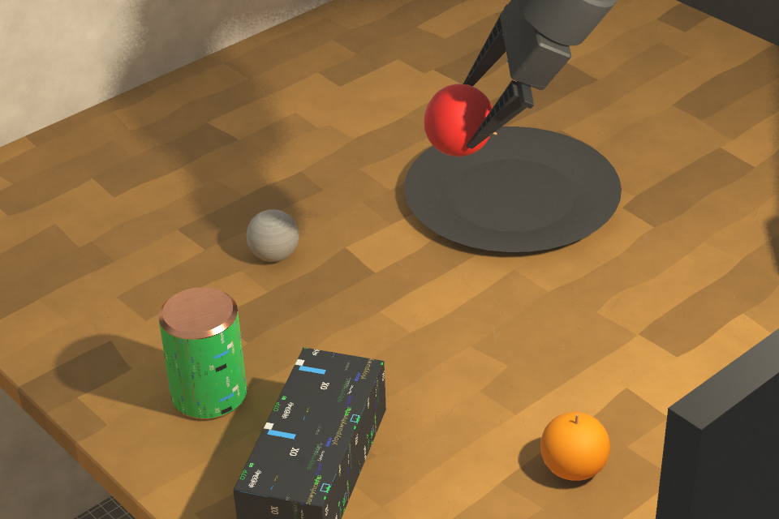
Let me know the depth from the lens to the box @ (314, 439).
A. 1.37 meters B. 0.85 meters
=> A. 1.37 meters
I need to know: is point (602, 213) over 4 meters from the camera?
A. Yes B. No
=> B. No
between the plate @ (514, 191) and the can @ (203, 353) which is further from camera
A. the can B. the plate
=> B. the plate
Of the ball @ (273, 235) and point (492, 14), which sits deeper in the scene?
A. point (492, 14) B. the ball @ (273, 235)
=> A. point (492, 14)
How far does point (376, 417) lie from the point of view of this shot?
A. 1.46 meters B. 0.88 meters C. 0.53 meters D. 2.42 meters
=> A. 1.46 meters
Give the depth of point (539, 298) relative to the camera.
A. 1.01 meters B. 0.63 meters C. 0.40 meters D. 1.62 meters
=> D. 1.62 meters
